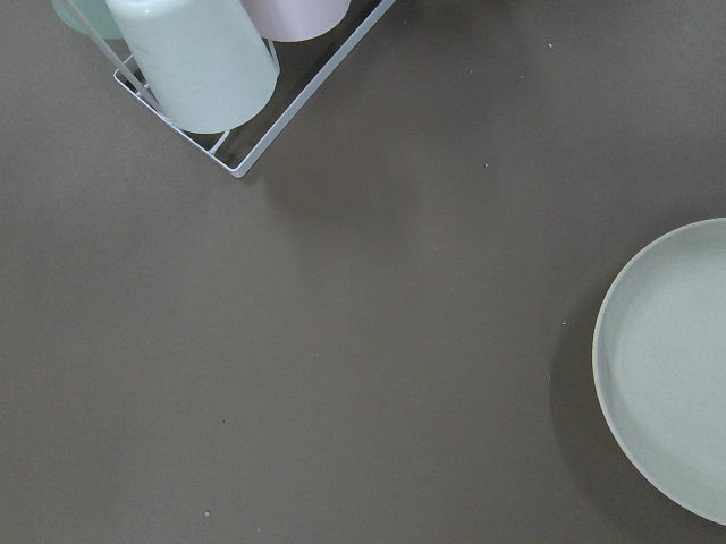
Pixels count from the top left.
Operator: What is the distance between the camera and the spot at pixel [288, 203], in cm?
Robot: 39.6 cm.
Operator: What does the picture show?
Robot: A brownish-grey surface with upside-down pastel cups in a white wire rack at the top left and part of a pale round dish at the right edge.
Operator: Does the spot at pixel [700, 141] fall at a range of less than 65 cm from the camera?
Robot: Yes.
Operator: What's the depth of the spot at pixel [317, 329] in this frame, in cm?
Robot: 37.8 cm.
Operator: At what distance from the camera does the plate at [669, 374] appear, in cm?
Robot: 35.6 cm.
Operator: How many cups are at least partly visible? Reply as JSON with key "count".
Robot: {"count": 3}
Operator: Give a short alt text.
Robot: Cup rack and pale dish on a dark surface
